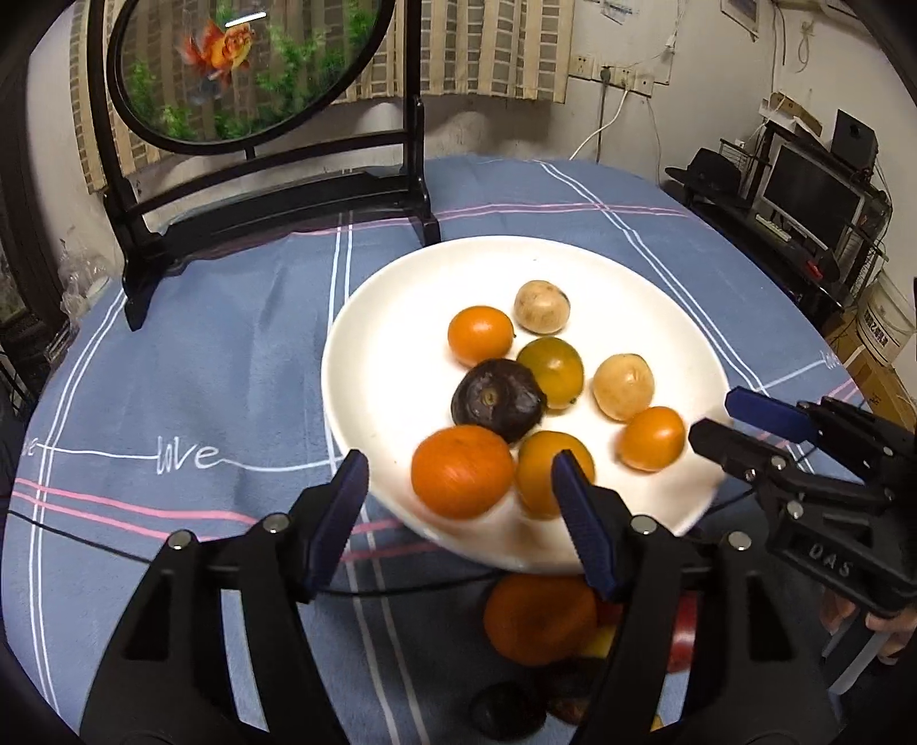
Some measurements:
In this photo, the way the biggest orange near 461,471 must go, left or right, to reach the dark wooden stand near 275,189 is left.
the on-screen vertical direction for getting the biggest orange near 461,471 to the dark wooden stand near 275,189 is up
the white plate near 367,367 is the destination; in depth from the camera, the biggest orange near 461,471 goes farther
